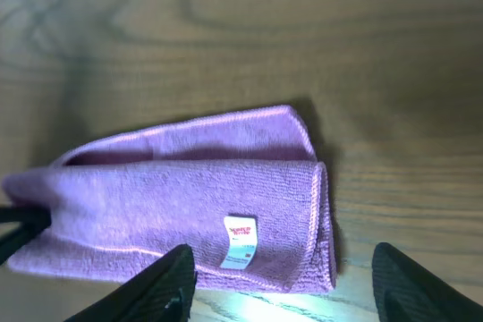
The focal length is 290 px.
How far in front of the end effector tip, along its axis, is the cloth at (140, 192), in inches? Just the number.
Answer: 4.6
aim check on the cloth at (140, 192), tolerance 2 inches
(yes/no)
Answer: no
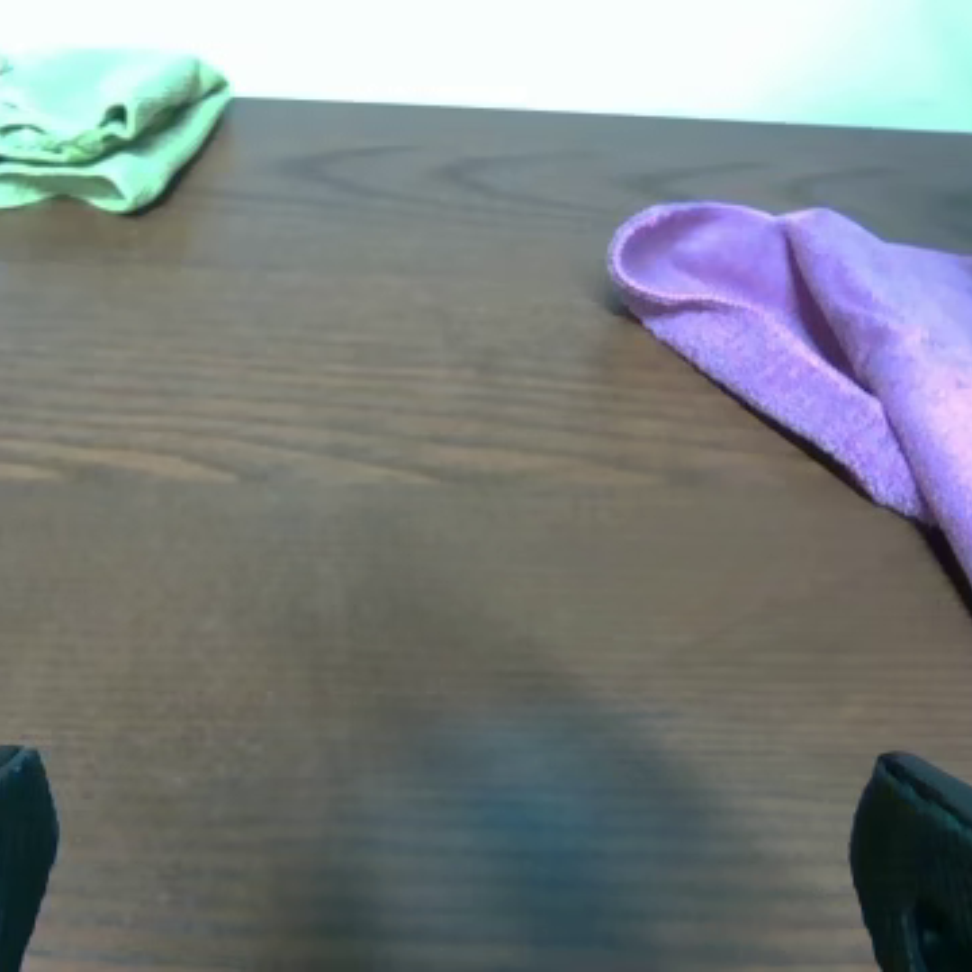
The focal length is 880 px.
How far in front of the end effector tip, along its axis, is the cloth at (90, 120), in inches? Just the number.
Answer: 15.5
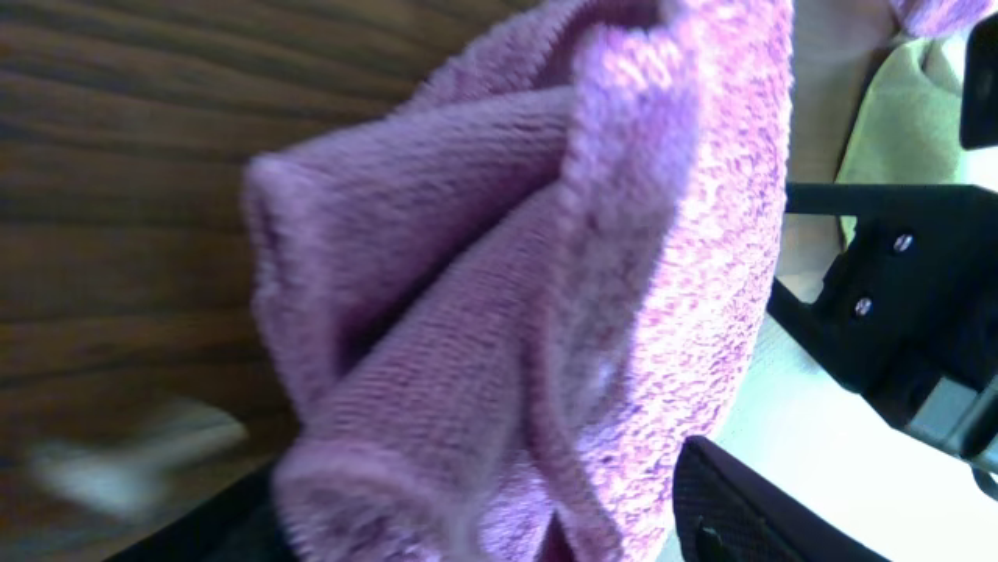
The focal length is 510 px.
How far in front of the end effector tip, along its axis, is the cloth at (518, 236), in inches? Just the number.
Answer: 0.5
